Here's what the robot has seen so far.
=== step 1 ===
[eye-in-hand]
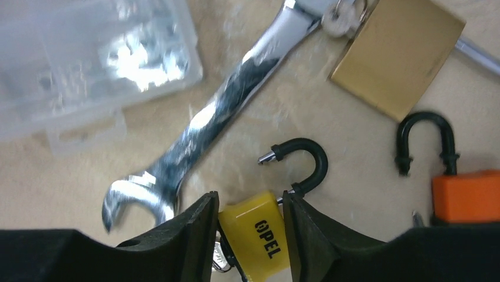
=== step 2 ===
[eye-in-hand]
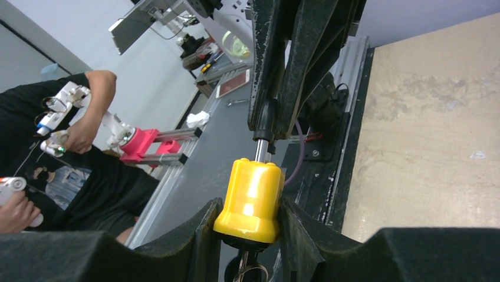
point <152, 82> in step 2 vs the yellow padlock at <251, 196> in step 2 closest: the yellow padlock at <251, 196> in step 2
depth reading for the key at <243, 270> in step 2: 113 millimeters
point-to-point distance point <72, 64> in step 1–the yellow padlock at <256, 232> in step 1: 128 millimeters
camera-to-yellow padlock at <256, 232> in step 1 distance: 139 millimeters
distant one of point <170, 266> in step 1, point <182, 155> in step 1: point <182, 155> in step 1
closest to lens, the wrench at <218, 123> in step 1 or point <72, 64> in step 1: point <72, 64> in step 1
